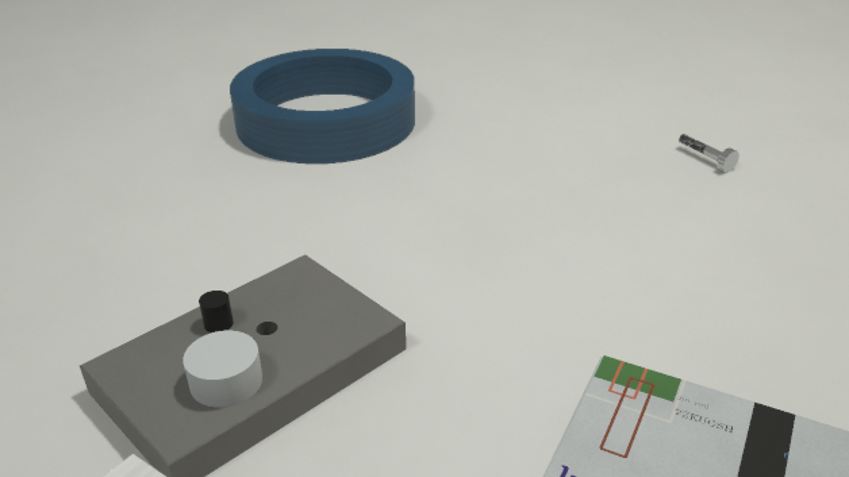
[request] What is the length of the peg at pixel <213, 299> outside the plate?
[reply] ~1.1cm.
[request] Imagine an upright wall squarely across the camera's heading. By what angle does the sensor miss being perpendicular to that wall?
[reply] ~56°.
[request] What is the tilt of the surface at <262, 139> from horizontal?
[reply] ~90°.
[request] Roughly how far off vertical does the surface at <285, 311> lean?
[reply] ~90°.
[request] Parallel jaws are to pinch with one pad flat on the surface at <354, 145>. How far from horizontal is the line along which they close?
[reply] ~0°.
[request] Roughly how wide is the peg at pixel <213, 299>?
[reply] ~1.0cm.
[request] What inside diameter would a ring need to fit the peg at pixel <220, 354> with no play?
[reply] ~2.3cm.
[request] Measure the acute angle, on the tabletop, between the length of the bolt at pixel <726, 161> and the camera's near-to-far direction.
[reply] ~34°.
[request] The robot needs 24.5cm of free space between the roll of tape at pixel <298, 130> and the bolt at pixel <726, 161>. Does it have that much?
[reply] No.
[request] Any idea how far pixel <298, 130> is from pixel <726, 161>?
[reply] ~21.4cm.
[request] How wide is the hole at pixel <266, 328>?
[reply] ~0.8cm.
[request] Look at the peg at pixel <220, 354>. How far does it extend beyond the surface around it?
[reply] ~1.2cm.
